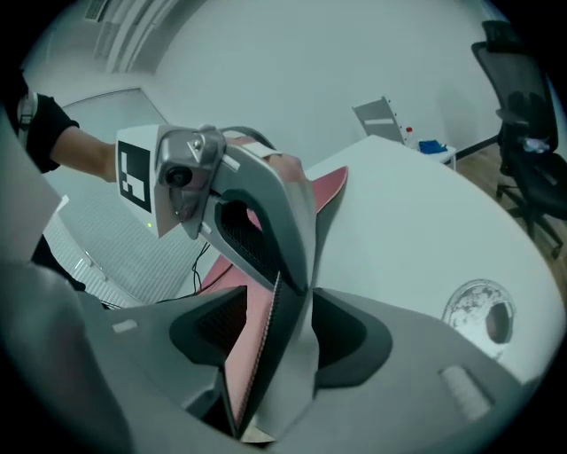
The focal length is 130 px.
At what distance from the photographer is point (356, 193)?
21.2cm

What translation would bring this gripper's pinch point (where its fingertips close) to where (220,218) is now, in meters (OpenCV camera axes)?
(-0.046, -0.056, 0.003)

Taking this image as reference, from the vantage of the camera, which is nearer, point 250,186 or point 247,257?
point 250,186

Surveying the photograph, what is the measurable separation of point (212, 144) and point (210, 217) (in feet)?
0.199

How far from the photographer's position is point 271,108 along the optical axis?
84.9 cm

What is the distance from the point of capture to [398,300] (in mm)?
81

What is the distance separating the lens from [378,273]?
0.356 feet

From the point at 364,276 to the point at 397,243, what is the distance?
50mm

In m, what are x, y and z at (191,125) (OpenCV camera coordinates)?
(-0.816, -0.880, 0.920)

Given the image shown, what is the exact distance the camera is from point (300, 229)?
0.284 ft

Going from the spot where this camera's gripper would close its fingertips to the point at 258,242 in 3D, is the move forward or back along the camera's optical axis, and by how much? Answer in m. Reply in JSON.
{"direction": "forward", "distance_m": 0.022}

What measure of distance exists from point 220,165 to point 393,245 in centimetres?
17.9

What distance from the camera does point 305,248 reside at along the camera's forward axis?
3.52 inches

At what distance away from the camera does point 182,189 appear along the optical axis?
0.096m

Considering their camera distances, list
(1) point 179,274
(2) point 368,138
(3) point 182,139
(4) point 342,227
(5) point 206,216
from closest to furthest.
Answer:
(3) point 182,139 → (5) point 206,216 → (4) point 342,227 → (2) point 368,138 → (1) point 179,274

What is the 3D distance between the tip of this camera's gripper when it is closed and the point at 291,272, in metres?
0.023

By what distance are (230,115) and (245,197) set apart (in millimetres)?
1239

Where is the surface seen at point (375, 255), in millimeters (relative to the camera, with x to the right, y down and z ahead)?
(98, 35, 123)

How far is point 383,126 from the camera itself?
1.653 feet

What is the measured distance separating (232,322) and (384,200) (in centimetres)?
21.6

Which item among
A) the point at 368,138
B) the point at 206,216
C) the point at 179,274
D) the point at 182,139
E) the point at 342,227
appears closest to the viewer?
the point at 182,139

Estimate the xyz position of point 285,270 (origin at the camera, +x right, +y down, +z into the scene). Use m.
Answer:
(0.003, 0.036, 0.098)

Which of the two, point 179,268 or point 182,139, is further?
point 179,268

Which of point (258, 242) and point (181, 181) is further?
point (258, 242)

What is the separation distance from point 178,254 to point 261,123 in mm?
1117

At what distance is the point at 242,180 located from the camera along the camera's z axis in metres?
0.090

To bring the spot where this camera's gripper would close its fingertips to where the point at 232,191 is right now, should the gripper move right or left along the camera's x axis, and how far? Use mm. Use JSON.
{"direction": "left", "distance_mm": 30}
